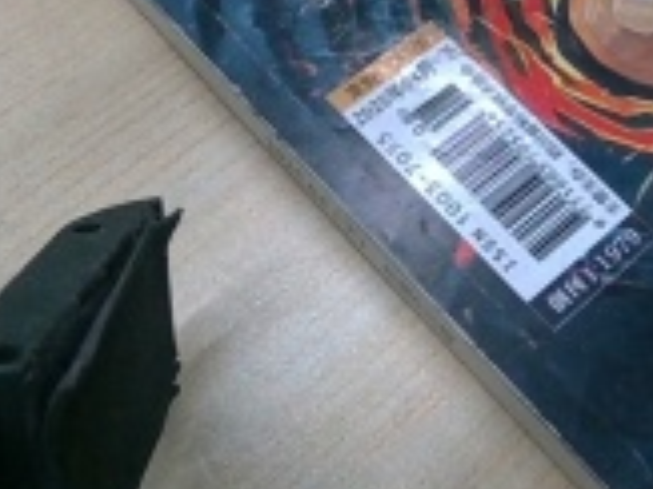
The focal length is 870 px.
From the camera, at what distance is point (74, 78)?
0.433 ft

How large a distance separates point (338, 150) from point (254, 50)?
20 mm

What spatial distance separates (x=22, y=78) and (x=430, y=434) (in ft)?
0.261

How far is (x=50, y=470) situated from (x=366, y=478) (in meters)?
0.050

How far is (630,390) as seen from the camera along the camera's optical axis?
0.108 metres

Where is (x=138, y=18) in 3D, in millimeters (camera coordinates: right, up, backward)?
(-29, 36, -137)

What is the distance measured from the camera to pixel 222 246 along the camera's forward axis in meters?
0.120

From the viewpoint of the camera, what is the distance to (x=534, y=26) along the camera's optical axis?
126 millimetres

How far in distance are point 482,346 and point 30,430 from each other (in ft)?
0.202

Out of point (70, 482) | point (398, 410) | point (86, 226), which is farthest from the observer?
point (398, 410)

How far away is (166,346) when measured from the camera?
0.099 meters

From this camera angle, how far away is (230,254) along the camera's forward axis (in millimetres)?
120

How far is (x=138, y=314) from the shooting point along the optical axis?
0.278 feet

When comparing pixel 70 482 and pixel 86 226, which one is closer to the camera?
pixel 70 482

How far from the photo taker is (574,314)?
0.112m

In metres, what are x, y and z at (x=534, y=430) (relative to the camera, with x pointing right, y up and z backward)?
(0.026, -0.023, -0.108)

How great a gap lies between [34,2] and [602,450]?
10.7 cm

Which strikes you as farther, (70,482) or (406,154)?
(406,154)

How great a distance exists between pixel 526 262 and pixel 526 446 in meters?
0.024

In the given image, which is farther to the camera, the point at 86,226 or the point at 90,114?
the point at 90,114

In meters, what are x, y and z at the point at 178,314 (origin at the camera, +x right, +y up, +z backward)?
(-0.019, -0.009, -0.117)

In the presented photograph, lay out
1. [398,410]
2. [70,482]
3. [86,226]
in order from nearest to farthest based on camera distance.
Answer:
[70,482] → [86,226] → [398,410]

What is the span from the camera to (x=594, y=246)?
0.115 m
